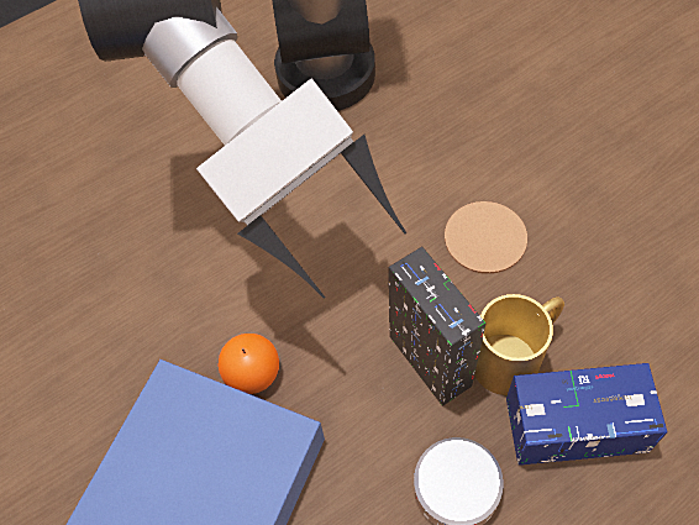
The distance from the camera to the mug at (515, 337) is 89 centimetres.
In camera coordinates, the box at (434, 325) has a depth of 73 centimetres.
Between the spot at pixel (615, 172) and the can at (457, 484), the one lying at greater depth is the spot at pixel (615, 172).
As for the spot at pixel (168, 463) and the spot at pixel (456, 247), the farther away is the spot at pixel (456, 247).
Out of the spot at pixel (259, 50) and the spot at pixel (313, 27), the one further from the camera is the spot at pixel (259, 50).
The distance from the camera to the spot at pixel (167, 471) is 79 centimetres.
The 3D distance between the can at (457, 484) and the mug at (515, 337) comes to 18 centimetres.
